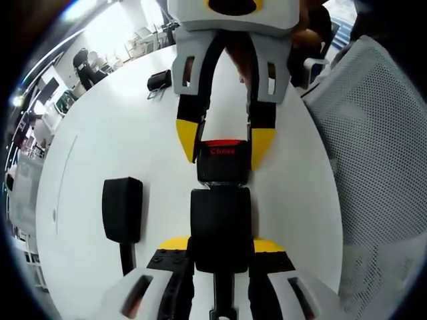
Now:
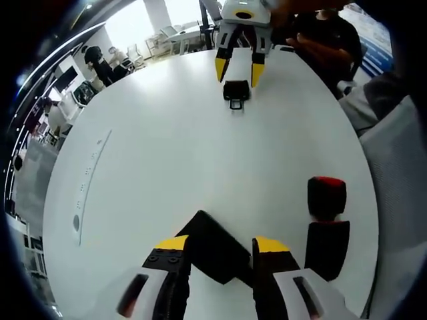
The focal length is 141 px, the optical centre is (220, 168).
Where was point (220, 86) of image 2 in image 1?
hidden
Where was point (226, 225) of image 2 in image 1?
hidden
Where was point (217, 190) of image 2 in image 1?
[125, 168]
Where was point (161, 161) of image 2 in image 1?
[99, 151]
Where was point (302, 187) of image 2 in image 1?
hidden
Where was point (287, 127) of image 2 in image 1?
hidden
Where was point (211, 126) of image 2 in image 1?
[135, 114]
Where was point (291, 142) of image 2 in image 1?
hidden
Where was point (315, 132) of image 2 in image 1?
[235, 98]
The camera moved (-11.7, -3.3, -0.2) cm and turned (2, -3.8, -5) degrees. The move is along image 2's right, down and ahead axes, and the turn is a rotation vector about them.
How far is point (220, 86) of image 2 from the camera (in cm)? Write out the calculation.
Match in image 1: hidden, so can't triangulate
Estimated depth ≈ 27.5 cm
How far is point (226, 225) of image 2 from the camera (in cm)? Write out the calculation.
Match in image 1: hidden, so can't triangulate
Estimated depth ≈ 15.7 cm
